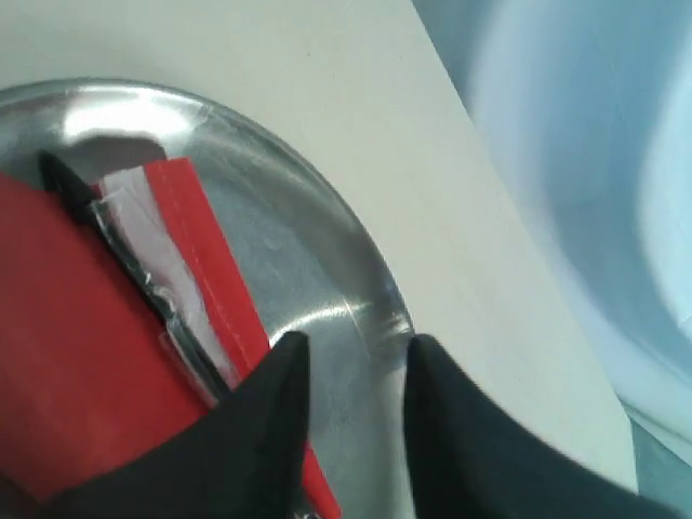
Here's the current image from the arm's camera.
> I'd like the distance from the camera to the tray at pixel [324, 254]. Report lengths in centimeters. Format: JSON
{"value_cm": 26.2}
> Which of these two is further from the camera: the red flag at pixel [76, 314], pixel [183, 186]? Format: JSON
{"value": "pixel [183, 186]"}
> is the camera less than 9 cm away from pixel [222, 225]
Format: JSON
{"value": false}
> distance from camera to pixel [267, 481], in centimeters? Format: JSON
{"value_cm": 6.1}
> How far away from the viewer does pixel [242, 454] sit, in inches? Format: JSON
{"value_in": 2.7}
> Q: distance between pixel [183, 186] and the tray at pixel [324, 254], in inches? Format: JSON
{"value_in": 3.5}
